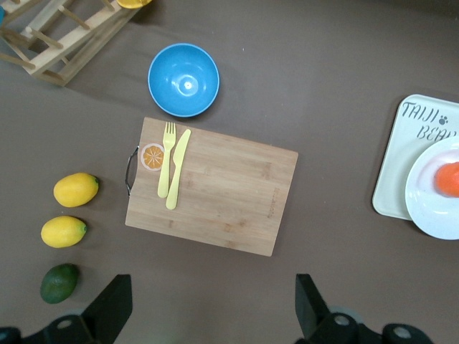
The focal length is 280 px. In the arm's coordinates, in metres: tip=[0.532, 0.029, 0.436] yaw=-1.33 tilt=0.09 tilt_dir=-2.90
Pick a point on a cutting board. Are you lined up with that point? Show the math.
Cutting board: pixel (234, 179)
Going straight down, the gripper lands at: (226, 169)
Gap right in the picture ≈ 0.016 m
Gap up in the picture ≈ -0.022 m
Picture right, in the arm's axes = (cos(yaw), sin(yaw)) = (cos(-1.33), sin(-1.33)) = (0.238, -0.971)
Picture up, in the arm's axes = (-sin(yaw), cos(yaw)) = (0.971, 0.238)
Move = gap right × picture right + gap up × picture up = 0.016 × (0.238, -0.971) + (-0.022) × (0.971, 0.238) = (-0.018, -0.021) m
Target = tip + move = (0.532, 0.029) + (-0.018, -0.021) = (0.514, 0.008) m
Distance to move = √((-0.018)² + (-0.021)²) = 0.028 m
Lined up (within 0.02 m)? 0.028 ≥ 0.02, so no
